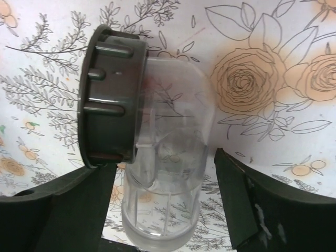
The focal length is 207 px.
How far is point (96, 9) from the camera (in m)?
0.114
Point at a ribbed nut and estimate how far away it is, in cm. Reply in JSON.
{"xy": [107, 99], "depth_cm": 8.2}
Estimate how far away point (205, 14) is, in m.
0.103
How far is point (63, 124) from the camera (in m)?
0.171
